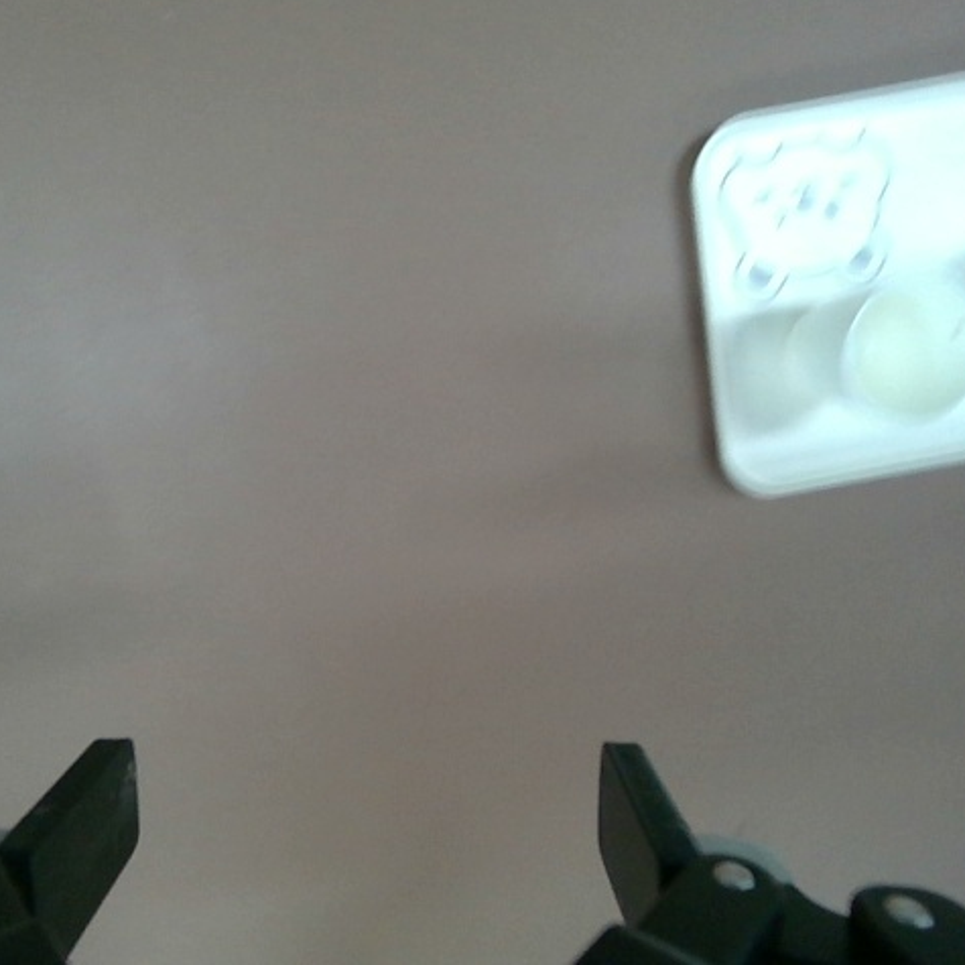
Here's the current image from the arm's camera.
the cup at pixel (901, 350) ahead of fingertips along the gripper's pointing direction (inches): 11
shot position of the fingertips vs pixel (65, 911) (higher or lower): higher
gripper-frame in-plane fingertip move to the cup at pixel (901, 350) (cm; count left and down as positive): [-28, -11]
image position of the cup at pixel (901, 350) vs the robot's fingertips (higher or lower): higher
